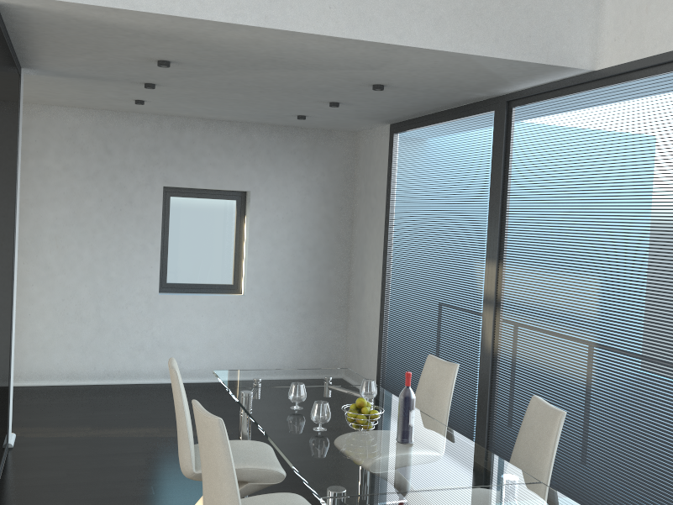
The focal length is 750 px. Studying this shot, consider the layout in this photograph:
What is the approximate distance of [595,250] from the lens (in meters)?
4.37

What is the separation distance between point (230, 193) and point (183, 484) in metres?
3.76

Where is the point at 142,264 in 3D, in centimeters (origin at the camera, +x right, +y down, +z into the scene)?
(-195, 12, 742)

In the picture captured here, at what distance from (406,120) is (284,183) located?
1608 millimetres

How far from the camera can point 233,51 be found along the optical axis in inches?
171

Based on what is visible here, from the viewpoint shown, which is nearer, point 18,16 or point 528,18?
point 18,16

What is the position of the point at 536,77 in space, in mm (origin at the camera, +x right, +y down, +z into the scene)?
(1253, -1097, 4710)

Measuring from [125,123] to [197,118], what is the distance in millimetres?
710

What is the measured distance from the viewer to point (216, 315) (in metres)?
7.70

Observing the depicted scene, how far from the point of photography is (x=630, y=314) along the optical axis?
409 cm

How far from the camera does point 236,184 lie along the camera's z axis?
7.69 meters

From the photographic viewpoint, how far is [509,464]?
323cm

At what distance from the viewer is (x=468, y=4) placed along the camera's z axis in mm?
4125

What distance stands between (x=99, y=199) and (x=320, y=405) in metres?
4.50

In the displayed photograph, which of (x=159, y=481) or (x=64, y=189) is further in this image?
(x=64, y=189)

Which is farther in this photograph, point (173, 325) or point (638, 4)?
point (173, 325)

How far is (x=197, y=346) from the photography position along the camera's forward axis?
25.1 ft

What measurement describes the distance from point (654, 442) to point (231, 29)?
3.05 metres

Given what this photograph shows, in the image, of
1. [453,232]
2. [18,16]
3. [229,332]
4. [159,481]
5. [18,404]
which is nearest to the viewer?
[18,16]

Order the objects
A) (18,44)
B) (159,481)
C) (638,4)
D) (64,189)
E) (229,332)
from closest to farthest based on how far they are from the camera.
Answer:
1. (638,4)
2. (18,44)
3. (159,481)
4. (64,189)
5. (229,332)

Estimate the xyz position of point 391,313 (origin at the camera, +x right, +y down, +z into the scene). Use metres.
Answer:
(0.52, 0.58, 7.05)

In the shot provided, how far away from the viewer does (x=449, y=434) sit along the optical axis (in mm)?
3628

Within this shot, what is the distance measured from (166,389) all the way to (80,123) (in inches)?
107
